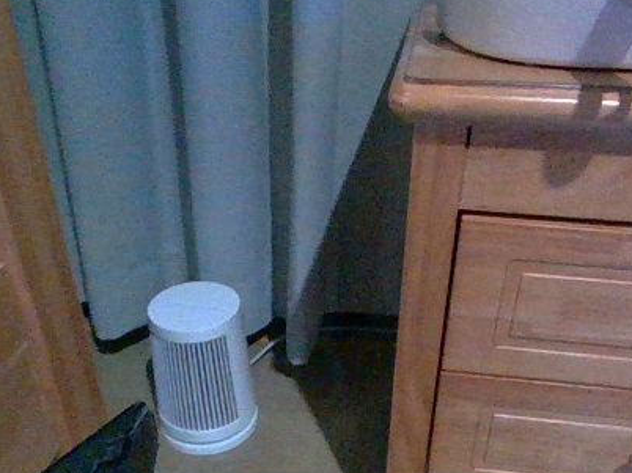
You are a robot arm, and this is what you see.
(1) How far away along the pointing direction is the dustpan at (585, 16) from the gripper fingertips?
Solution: about 36.0 centimetres
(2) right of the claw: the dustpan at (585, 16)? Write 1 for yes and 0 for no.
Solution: 1
